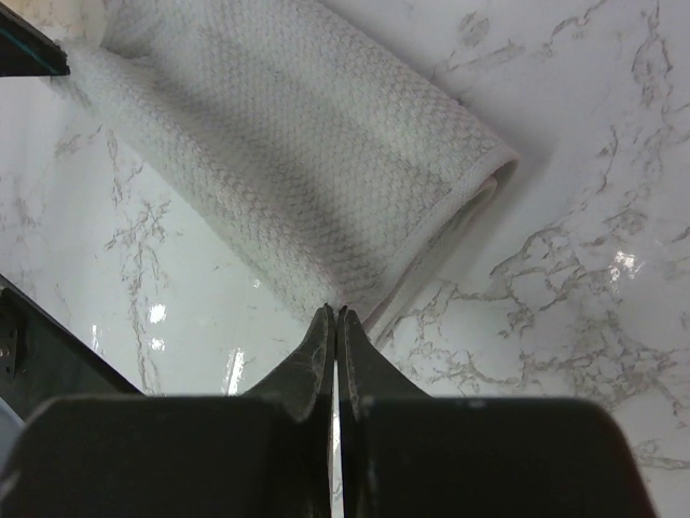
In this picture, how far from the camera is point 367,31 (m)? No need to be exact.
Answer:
Around 0.19 meters
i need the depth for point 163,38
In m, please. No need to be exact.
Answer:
Around 0.25 meters
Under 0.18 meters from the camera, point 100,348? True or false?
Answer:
False
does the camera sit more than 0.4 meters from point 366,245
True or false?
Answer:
False
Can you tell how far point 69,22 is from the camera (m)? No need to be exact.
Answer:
Around 0.30 meters
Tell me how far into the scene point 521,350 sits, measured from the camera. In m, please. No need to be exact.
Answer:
Around 0.18 meters
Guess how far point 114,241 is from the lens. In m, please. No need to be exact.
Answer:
Around 0.31 meters
